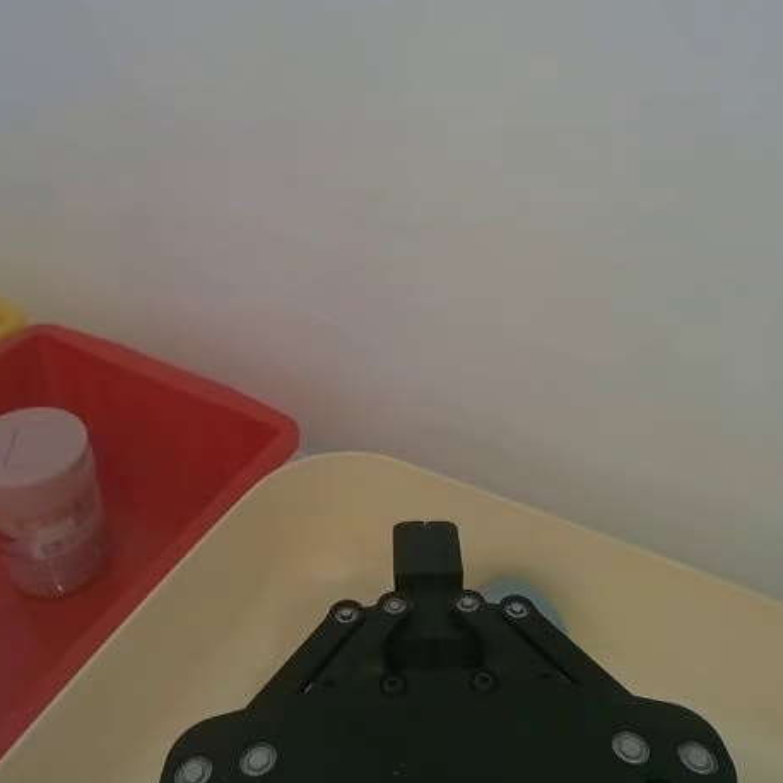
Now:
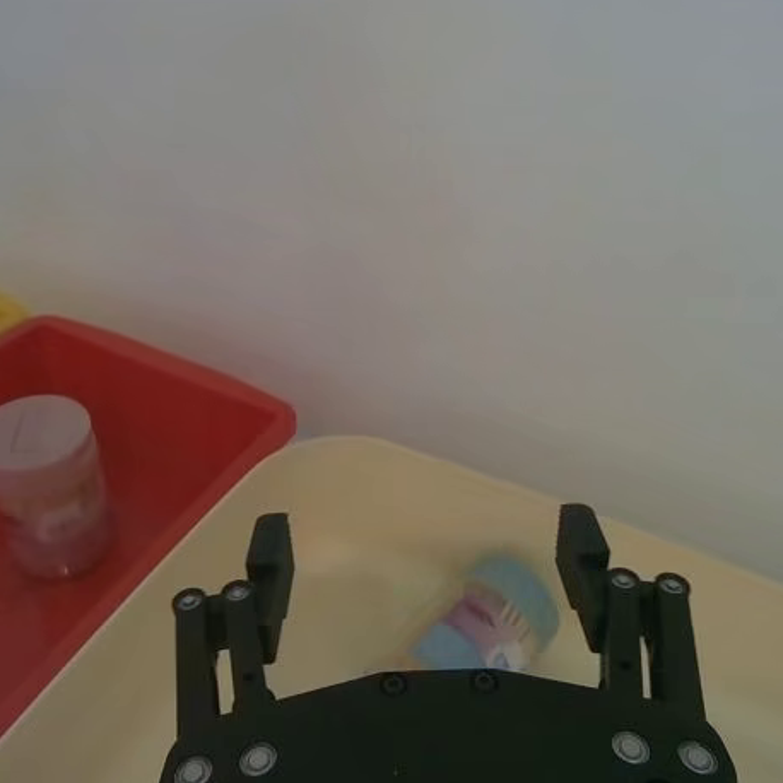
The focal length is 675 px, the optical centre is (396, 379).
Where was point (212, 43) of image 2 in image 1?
[217, 48]
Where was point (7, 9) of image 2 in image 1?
[8, 12]
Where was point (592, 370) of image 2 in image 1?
[604, 385]
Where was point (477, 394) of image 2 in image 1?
[485, 408]
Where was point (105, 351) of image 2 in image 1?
[103, 361]
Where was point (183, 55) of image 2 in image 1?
[187, 60]
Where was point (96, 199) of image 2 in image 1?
[97, 205]
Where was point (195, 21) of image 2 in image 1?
[200, 25]
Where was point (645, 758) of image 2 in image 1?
on the gripper
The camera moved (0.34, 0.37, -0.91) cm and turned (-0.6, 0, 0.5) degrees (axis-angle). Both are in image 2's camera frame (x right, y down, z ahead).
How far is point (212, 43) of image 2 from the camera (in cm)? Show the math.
In image 1: (217, 48)
Lens distortion: small
With the camera's turn undone = (217, 48) rotated by (0.6, 0, -0.5) degrees = (213, 41)
Disparity in y = 41 - 43 = -2 px, too small to triangulate
Depth by eye ≈ 32.2 cm
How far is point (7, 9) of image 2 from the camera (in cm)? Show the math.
In image 1: (8, 12)
Lens distortion: small
With the camera's turn undone = (8, 12) rotated by (0.6, 0, -0.5) degrees = (3, 6)
Disparity in x = 3 - 7 = -4 px, too small to triangulate
Depth by eye ≈ 35.4 cm
